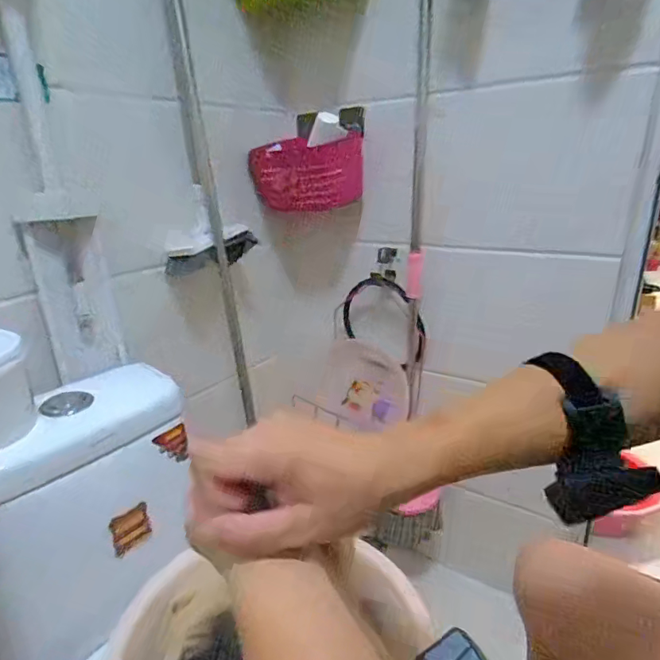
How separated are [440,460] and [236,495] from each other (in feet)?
0.46

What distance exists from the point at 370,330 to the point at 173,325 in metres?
0.47

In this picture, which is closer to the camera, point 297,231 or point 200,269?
point 200,269

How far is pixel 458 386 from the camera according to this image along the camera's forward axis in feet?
3.64

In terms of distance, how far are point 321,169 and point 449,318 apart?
1.407ft

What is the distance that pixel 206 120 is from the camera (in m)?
1.03

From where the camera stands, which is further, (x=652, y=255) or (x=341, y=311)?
(x=341, y=311)

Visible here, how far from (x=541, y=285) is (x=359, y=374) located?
1.553ft

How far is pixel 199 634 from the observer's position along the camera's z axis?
0.52 m

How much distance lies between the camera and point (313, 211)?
1.11m

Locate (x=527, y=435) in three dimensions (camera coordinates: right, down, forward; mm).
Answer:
(136, 73, 326)

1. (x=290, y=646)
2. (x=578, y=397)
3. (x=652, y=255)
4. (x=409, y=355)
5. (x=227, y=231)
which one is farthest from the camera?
(x=409, y=355)

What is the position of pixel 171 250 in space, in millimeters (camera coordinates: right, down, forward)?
(-325, -163, 960)

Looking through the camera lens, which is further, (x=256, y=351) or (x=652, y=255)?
(x=256, y=351)

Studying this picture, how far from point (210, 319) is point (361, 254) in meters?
0.40

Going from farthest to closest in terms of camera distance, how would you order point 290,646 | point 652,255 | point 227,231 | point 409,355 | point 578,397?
point 409,355
point 227,231
point 652,255
point 578,397
point 290,646

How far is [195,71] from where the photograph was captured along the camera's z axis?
0.97 metres

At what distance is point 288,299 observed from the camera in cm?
114.1

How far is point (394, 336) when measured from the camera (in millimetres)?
1172

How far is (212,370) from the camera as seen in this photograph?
1088mm

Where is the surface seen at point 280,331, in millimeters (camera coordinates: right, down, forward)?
(-124, 6, 1156)

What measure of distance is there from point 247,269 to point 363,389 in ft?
1.38

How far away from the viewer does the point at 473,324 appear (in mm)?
1037
